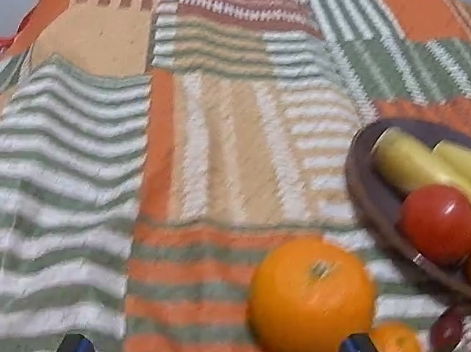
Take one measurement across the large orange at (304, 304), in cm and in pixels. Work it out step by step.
True size ≈ 6.3 cm
Endpoints: (260, 345), (355, 257)
Size in the image = √((355 - 260)² + (345 - 257)²) = 129 px
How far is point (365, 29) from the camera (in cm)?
49.8
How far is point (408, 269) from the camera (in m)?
0.260
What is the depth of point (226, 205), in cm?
28.0
